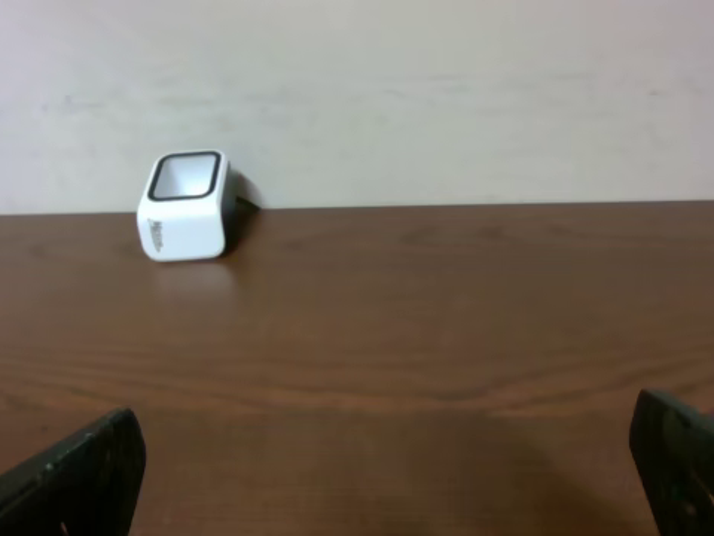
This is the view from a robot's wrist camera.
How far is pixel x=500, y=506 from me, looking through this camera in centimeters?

25.1 centimetres

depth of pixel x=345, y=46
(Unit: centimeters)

52.1 centimetres

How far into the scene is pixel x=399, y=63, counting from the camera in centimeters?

52.2 centimetres

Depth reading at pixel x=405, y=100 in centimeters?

54.1 centimetres

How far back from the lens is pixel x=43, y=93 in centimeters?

59.1 centimetres

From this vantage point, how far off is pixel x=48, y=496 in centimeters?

7.1 centimetres

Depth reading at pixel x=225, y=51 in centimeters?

54.0 centimetres

